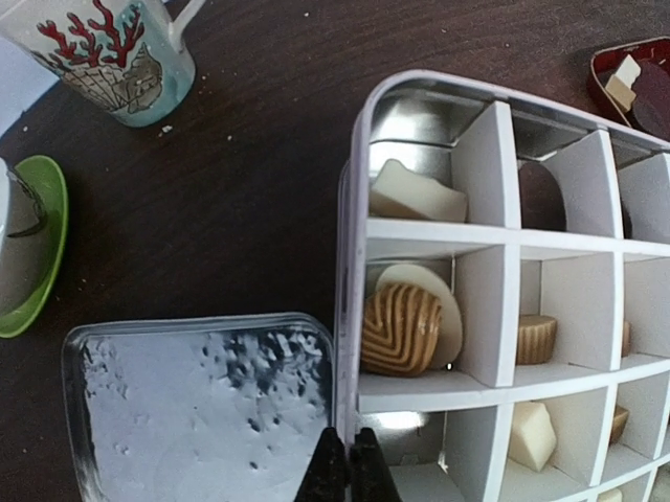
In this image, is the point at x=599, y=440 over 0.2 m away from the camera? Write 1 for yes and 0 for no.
0
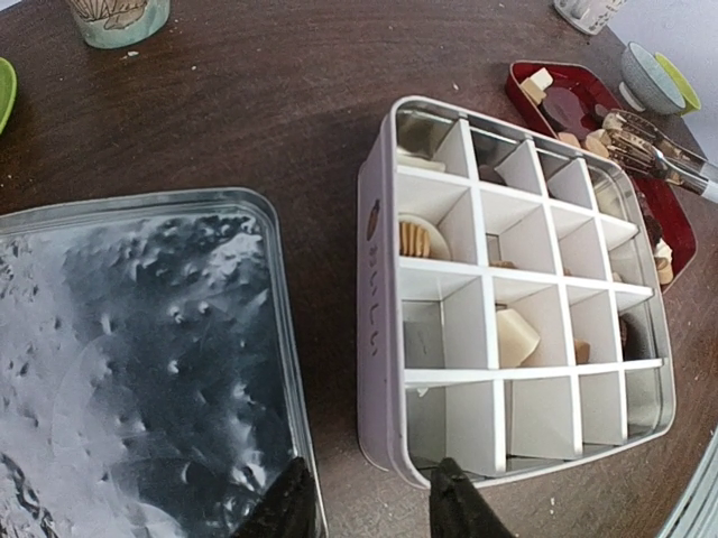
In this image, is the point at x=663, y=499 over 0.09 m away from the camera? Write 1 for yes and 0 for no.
1
